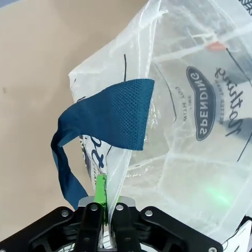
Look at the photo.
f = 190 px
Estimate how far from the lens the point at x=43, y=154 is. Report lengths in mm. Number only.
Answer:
375
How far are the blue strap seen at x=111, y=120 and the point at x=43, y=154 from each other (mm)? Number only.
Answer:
321
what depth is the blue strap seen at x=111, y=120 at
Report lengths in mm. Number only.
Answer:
109
